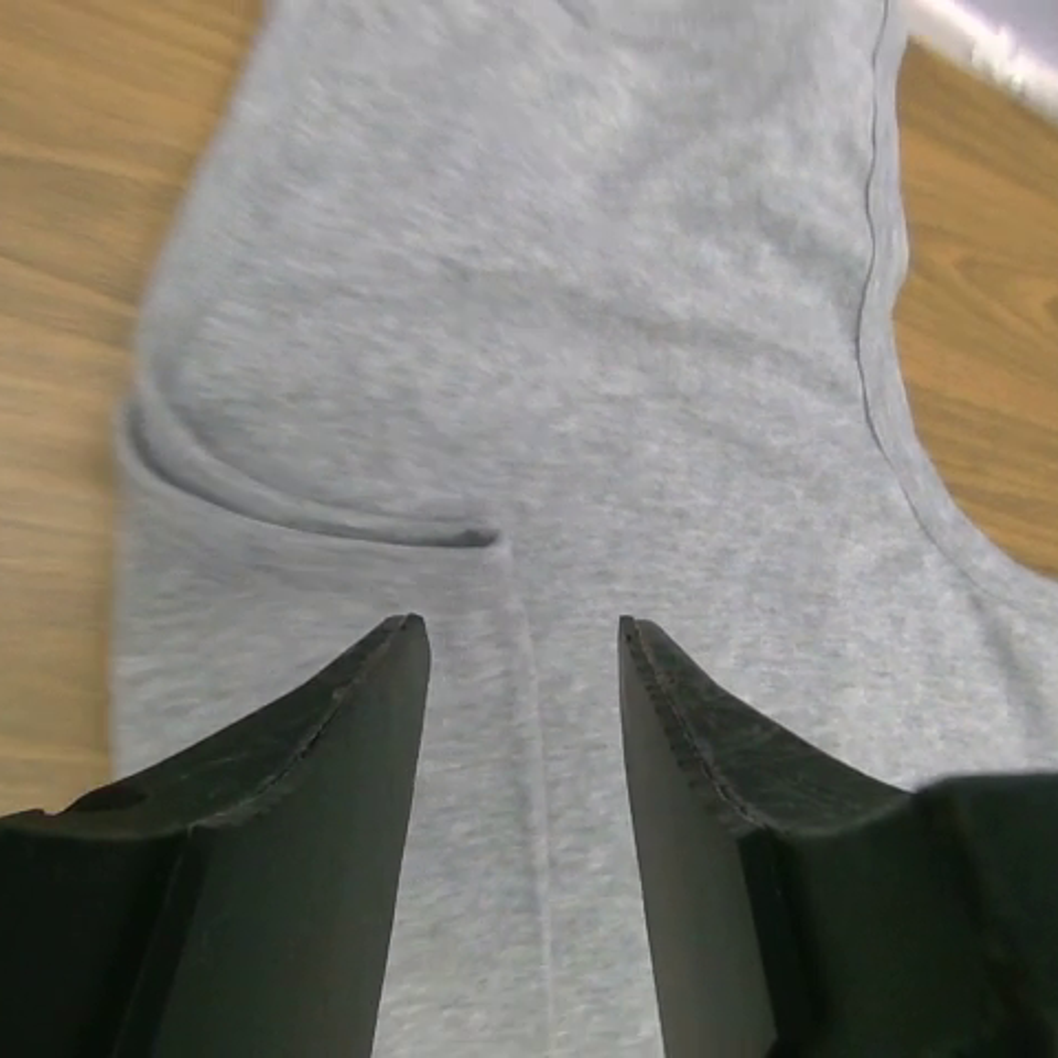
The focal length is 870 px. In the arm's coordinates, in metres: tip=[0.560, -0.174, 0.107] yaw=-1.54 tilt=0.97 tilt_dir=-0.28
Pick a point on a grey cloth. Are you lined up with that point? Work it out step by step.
Grey cloth: at (516, 358)
Where the gripper would land, going straight down: (408, 608)
Offset right in the image: about 0.027 m
Offset up in the image: about 0.065 m
Image right, in the arm's axes = (cos(yaw), sin(yaw)) = (cos(-1.54), sin(-1.54)) = (0.031, -1.000)
Image up, in the arm's axes = (-sin(yaw), cos(yaw)) = (1.000, 0.031)
Move = offset right * image right + offset up * image up = 0.027 * (0.031, -1.000) + 0.065 * (1.000, 0.031) = (0.066, -0.025) m
Target = tip + move = (0.560, -0.174) + (0.066, -0.025) = (0.626, -0.199) m
Distance to move = sqrt(0.066^2 + (-0.025)^2) = 0.071 m
Lined up (within 0.02 m)? 0.071 >= 0.02, so no
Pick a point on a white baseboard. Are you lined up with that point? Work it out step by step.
White baseboard: at (1056, 89)
Where the gripper would land, going straight down: (408, 608)
Offset right in the image: about 0.230 m
Offset up in the image: about 0.176 m
Image right, in the arm's axes = (cos(yaw), sin(yaw)) = (cos(-1.54), sin(-1.54)) = (0.031, -1.000)
Image up, in the arm's axes = (-sin(yaw), cos(yaw)) = (1.000, 0.031)
Move = offset right * image right + offset up * image up = 0.230 * (0.031, -1.000) + 0.176 * (1.000, 0.031) = (0.183, -0.225) m
Target = tip + move = (0.560, -0.174) + (0.183, -0.225) = (0.743, -0.399) m
Distance to move = sqrt(0.183^2 + (-0.225)^2) = 0.290 m
Lined up (within 0.02 m)? 0.290 >= 0.02, so no
